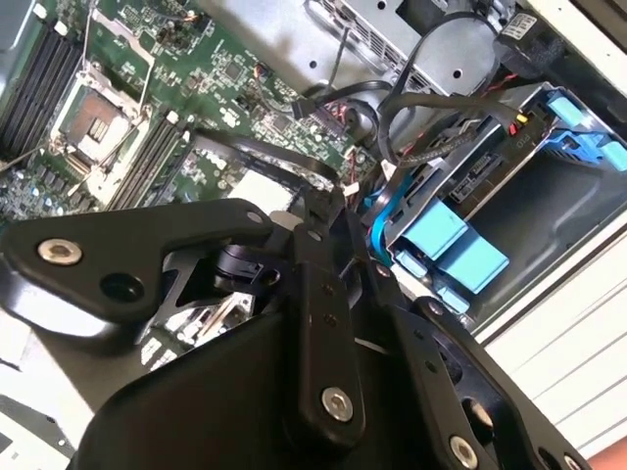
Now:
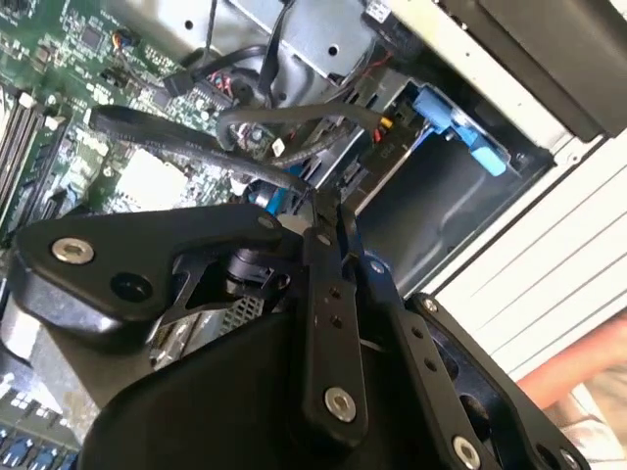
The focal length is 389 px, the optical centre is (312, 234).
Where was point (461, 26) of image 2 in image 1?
[602, 31]
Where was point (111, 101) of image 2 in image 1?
[237, 123]
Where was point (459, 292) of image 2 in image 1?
[543, 333]
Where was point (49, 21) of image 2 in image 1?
[203, 57]
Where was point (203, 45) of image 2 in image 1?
[322, 81]
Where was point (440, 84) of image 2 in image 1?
[572, 88]
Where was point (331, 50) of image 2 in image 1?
[456, 73]
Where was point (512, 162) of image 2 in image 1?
out of view
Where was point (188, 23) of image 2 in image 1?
[313, 63]
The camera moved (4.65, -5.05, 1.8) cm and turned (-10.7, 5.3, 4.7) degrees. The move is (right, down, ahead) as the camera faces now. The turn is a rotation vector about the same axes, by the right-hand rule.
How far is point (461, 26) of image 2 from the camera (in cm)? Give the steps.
Same point in image 1: (602, 31)
Lens distortion: small
Corrected for the turn = (602, 31) rotated by (10.7, -5.3, -4.7) degrees = (561, -79)
Parallax in y = -79 - 26 = -105 px
Pixels from centre = -79 - 234 = -313 px
Depth = (focal length × move down - pixels from centre × move ahead) / parallax = (389 × (-5.05) - (-313) × 1.8) / (-105) = (-1964.45 - (-563.4)) / (-105) = -1401.05 / (-105) = 13.3 cm
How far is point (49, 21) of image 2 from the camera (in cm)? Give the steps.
Same point in image 1: (203, 57)
Lens distortion: small
Corrected for the turn = (203, 57) rotated by (10.7, -5.3, -4.7) degrees = (128, -35)
Parallax in x = 128 - 49 = 79 px
Pixels from centre = 128 - 312 = -184 px
Depth = (focal length × move right - pixels from centre × move ahead) / parallax = (389 × 4.65 - (-184) × 1.8) / 79 = (1808.85 - (-331.2)) / 79 = 2140.05 / 79 = 27.1 cm
